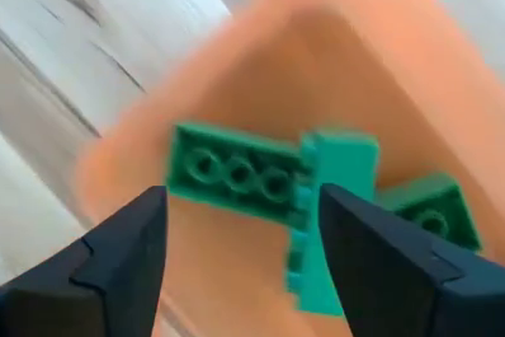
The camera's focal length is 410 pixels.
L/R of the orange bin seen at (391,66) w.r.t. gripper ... Right
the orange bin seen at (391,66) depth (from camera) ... 18.2 cm
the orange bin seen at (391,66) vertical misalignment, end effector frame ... Up by 1.8 cm
